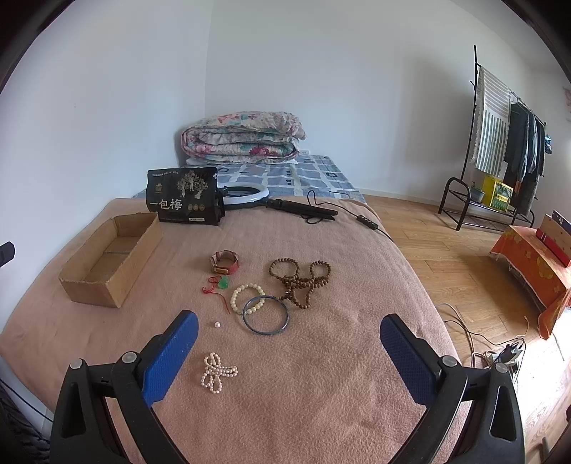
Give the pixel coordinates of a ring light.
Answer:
(246, 195)

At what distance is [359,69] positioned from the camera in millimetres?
1230

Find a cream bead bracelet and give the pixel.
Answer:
[246,298]

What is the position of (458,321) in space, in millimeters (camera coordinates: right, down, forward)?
(724, 308, 678)

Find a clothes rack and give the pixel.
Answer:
(500, 143)

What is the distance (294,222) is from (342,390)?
0.440 m

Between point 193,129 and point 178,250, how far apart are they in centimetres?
97.9

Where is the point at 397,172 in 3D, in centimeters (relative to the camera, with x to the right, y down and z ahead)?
(98.4, -67.5, 169.9)

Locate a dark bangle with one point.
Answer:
[265,315]

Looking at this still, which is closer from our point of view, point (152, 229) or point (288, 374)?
point (288, 374)

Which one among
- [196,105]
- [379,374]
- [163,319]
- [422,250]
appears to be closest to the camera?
[379,374]

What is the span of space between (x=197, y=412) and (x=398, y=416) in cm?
24.3

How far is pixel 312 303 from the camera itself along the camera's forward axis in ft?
1.138

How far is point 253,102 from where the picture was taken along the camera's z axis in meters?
1.417

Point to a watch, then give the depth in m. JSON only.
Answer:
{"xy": [224, 261], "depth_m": 0.426}

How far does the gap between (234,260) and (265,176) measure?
0.690 meters

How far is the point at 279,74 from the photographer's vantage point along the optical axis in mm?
1288

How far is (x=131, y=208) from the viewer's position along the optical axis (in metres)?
0.625

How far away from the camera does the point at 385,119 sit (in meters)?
1.455

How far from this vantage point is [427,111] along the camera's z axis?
1353 millimetres

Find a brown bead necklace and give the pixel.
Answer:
[299, 281]

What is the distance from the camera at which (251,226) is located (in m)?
0.558

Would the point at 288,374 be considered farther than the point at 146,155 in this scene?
No
